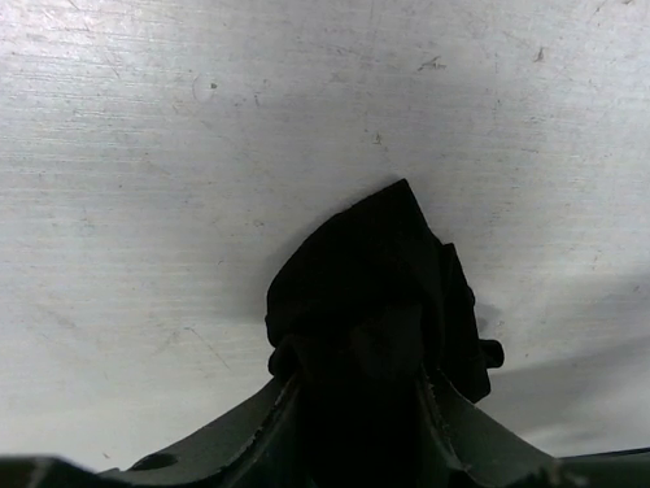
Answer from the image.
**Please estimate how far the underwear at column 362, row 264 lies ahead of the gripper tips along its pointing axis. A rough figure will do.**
1 centimetre

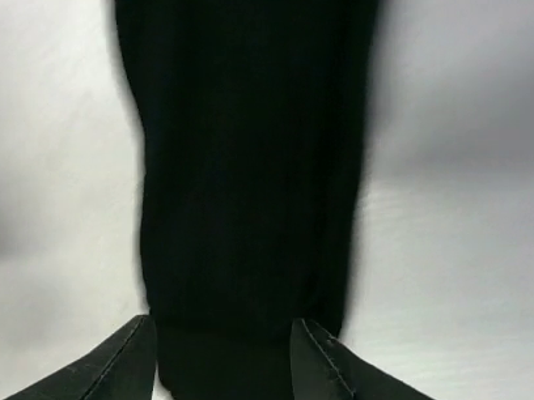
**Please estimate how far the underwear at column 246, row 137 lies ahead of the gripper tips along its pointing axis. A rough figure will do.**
8 centimetres

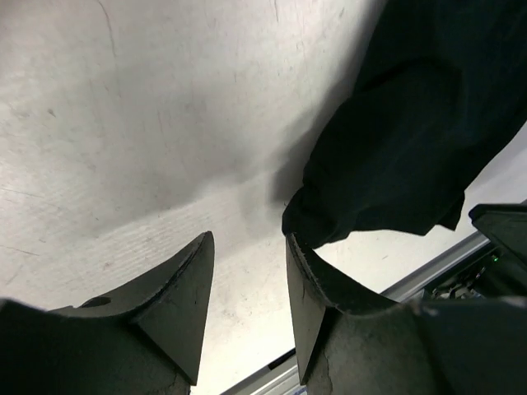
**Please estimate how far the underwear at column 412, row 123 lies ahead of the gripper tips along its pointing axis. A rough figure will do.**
6 centimetres

